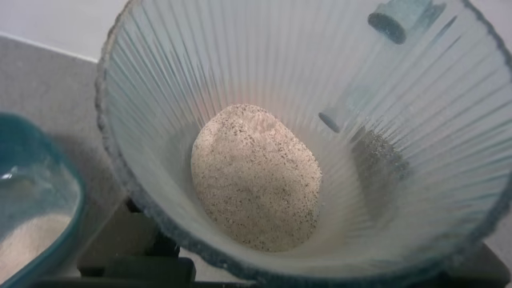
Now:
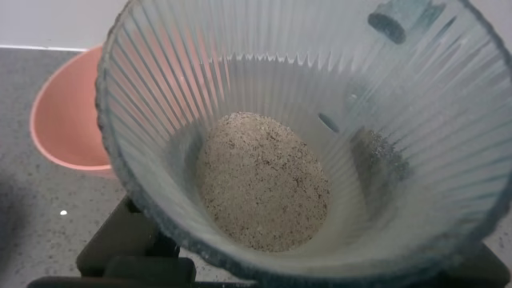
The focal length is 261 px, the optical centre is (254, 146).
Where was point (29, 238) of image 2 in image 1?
hidden
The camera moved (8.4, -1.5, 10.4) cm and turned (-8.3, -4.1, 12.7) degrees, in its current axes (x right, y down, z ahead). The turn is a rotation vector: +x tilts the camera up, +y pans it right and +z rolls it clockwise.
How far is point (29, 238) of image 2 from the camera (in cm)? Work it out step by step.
In image 1: hidden, so can't triangulate
Depth by eye ≈ 23.0 cm
